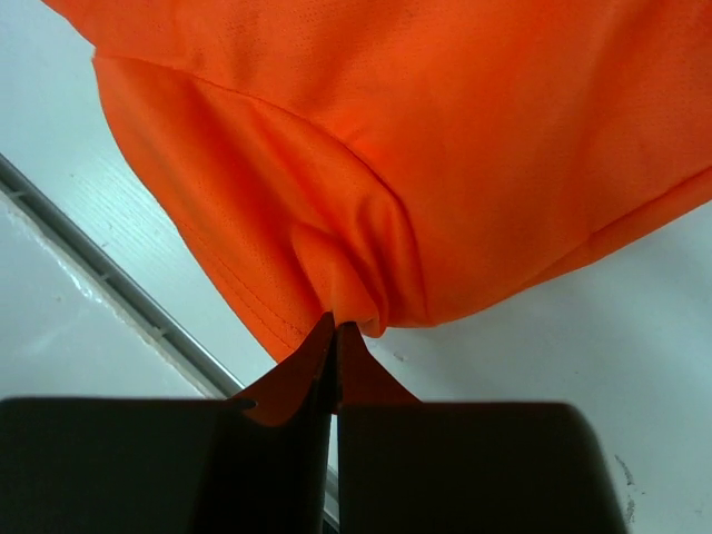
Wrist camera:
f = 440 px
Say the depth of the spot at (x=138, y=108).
18.3 centimeters
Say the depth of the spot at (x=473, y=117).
14.3 centimeters
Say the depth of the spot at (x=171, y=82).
18.2 centimeters
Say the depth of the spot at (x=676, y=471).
16.3 centimeters
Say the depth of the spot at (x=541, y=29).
12.3 centimeters
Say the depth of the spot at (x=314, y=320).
16.9 centimeters
